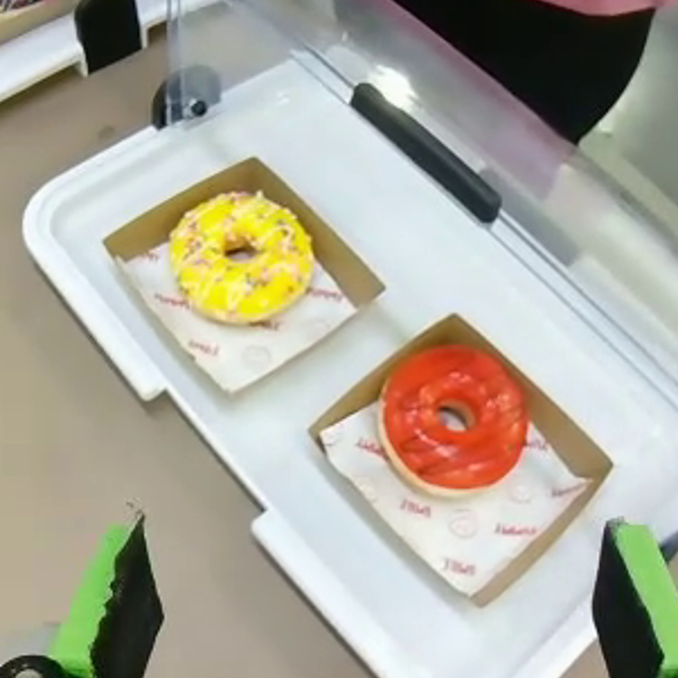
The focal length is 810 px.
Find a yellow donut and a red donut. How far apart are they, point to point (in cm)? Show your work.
Yellow donut: pixel (230, 289), depth ≈ 50.2 cm
Red donut: pixel (444, 458), depth ≈ 46.8 cm
Gap in the image plane ≈ 16.4 cm
Depth gap = 50.2 − 46.8 = 3.4 cm
Straight-line distance = √(gap in the image plane² + depth gap²) = √(16.4² + 3.4²) = 16.7 cm
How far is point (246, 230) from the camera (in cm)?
52.9
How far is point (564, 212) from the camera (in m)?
0.37
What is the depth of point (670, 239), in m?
0.38
